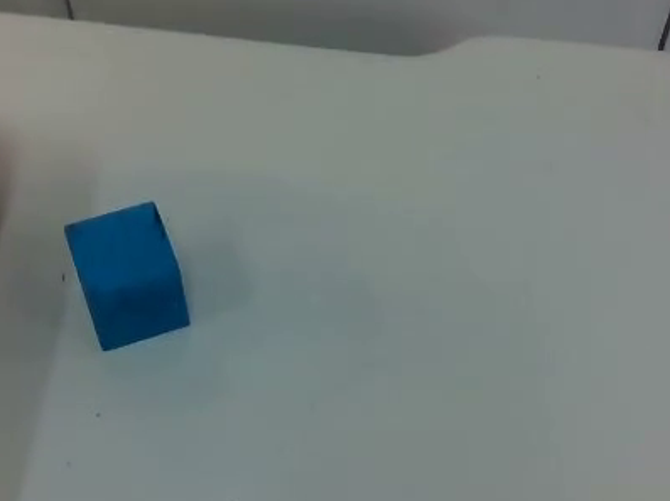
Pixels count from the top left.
Is the breadth of the blue cube smaller than 0.08 metres?
Yes
